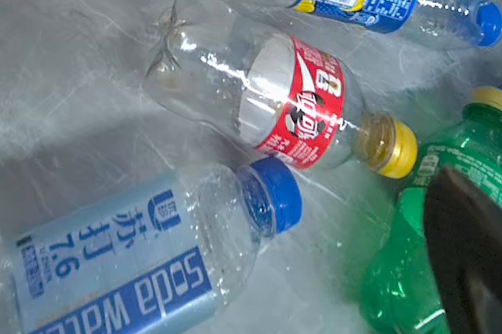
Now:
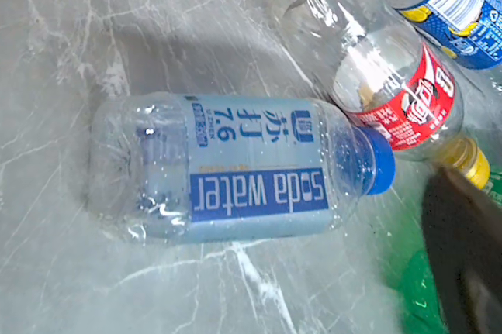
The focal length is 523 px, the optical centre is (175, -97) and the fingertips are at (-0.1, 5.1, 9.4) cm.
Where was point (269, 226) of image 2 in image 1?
out of view
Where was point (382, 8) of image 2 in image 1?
[245, 29]
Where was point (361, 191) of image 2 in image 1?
[271, 234]
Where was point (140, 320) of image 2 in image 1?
out of view
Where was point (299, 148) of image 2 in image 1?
[164, 238]
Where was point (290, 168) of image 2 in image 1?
[155, 266]
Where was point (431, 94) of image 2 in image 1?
[315, 103]
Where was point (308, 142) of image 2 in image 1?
[174, 225]
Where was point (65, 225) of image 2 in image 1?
out of view
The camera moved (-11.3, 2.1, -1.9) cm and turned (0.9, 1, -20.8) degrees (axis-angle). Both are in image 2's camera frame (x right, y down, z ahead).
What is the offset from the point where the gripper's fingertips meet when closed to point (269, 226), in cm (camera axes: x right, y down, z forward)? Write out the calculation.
Same point in image 1: out of view, so can't triangulate
Estimated depth ~ 22.1 cm
Right of the camera ~ 4.0 cm
Down from the camera ~ 12.8 cm
Offset = (right, down, depth) - fingertips = (4.0, 12.8, 22.1) - (-0.1, 5.1, 9.4) = (4.1, 7.7, 12.7) cm
Would the fingertips close on that exact spot? no
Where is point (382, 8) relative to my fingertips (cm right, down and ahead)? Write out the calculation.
Same point in image 1: (245, 29)
Lens distortion: small
Corrected for the turn = (245, 29) rotated by (-0.9, -1, 20.8) degrees = (185, 52)
Shift in x = 185 - 382 = -197 px
Pixels from centre = 185 - 175 = 10 px
Depth = (focal length * move right - pixels from centre * move ahead) / shift = (523 * (-11.3) - 10 * (-1.9)) / (-197) = (-5909.9 - (-19)) / (-197) = -5890.9 / (-197) = 29.9 cm
Right of the camera ~ 11.9 cm
Down from the camera ~ 5.6 cm
Offset = (right, down, depth) - fingertips = (11.9, 5.6, 29.9) - (-0.1, 5.1, 9.4) = (12.0, 0.5, 20.5) cm
Would the fingertips close on that exact spot? no
